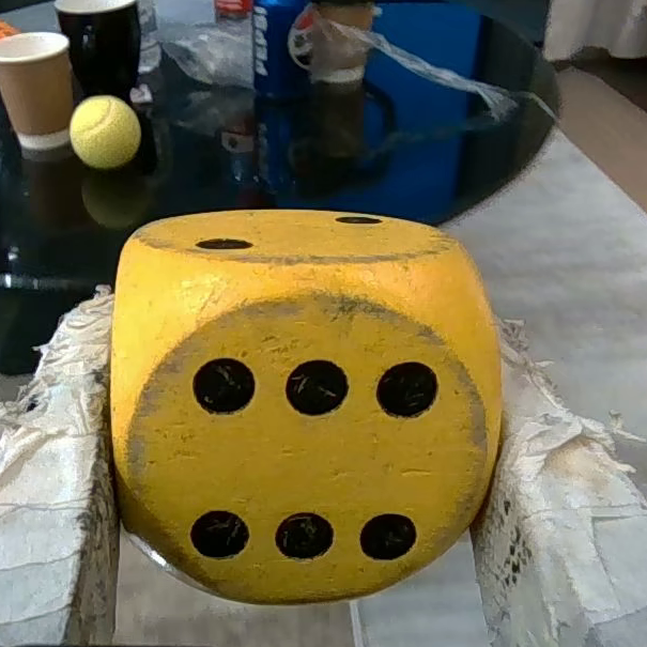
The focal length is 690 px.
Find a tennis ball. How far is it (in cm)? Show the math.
Position in the image: (105, 128)
Opposite edges: (105, 95), (105, 169)
Apparent size = 169 - 95 = 74 px
Actual size ~ 6.6 cm
Distance = focal length * actual size / apparent size = 690 * 6.6 / 74 = 61.5 cm
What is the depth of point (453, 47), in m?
0.856
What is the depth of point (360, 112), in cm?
73.5
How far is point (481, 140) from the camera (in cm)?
67.6
